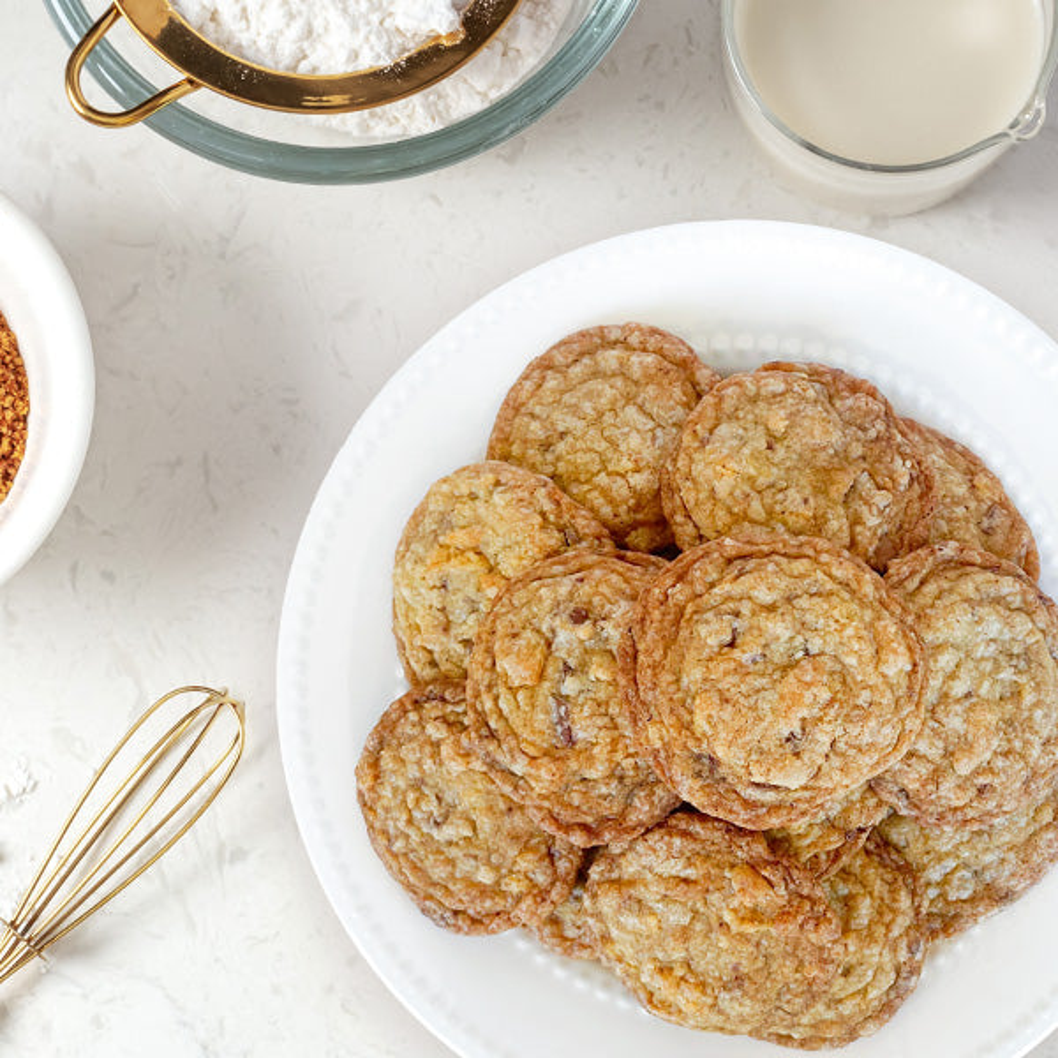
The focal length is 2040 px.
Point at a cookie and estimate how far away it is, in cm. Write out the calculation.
Position in the image: (773, 678)
Endpoints: (621, 653), (921, 702)
Size in the image = √((921 - 621)² + (702 - 653)²) = 304 px
Physical size ≈ 8.0 cm
Distance = focal length × physical size / size in the image = 2040 × 8.0 / 304 = 53.7 cm
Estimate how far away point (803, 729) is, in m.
0.535
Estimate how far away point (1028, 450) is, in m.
0.601
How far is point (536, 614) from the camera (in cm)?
56.1
